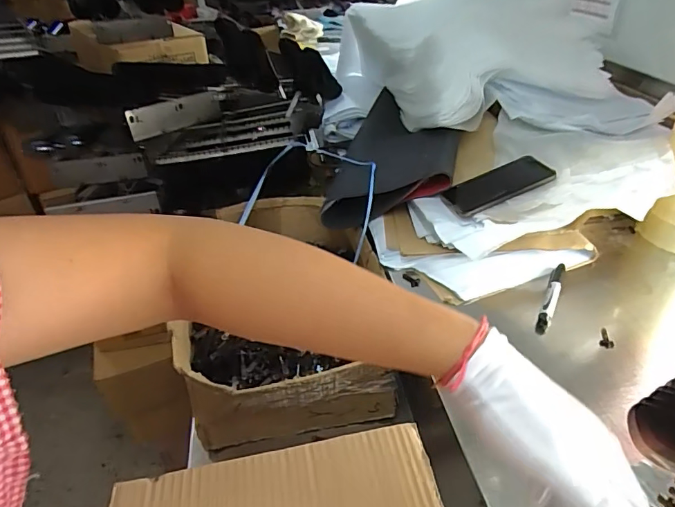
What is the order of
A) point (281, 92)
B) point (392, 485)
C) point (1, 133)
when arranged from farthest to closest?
point (1, 133)
point (281, 92)
point (392, 485)

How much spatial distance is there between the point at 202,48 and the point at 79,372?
4.030ft

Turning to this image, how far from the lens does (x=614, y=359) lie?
0.716 meters

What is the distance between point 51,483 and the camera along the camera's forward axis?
142.9cm

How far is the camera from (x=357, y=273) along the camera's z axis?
29.4cm

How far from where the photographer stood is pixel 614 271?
28.21 inches

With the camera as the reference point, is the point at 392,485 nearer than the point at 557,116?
Yes

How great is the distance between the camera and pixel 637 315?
696mm

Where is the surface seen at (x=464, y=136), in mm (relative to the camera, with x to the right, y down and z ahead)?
(228, -210, 830)

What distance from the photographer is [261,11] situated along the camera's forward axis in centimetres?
245.3

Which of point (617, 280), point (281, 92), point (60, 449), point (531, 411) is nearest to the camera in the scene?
point (531, 411)

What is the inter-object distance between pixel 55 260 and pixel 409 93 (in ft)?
2.807

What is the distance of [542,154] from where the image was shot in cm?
73.7

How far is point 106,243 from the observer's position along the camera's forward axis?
0.271 m

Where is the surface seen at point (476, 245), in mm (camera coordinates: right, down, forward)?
(203, -12, 671)

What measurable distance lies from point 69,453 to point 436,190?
1457 mm

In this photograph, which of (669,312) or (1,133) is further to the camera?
(1,133)

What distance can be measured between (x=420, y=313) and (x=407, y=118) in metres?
0.793

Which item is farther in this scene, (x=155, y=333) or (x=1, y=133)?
(x=1, y=133)

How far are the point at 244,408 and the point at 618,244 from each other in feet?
2.042

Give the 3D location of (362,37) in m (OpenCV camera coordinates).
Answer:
(0.055, -0.469, 1.023)

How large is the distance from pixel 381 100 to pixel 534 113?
1.337ft

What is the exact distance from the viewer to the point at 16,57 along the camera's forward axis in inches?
53.63
